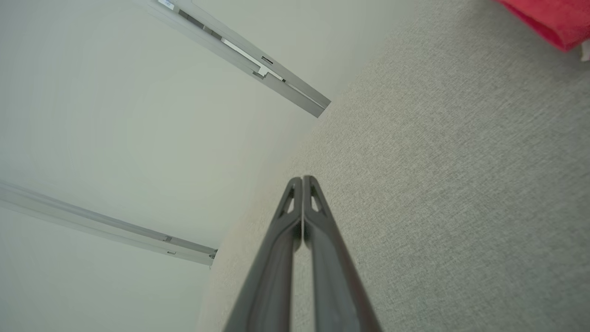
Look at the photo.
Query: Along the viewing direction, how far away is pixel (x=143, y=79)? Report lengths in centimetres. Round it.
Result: Estimated at 70 centimetres.
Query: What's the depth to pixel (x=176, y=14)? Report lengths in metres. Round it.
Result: About 0.60 metres.
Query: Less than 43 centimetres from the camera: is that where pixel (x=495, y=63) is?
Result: Yes.
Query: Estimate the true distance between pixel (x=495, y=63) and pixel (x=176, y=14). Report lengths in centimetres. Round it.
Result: Close to 71 centimetres.
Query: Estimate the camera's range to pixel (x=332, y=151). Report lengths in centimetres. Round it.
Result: I'd say 33 centimetres.
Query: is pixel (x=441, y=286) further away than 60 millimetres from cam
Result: Yes.
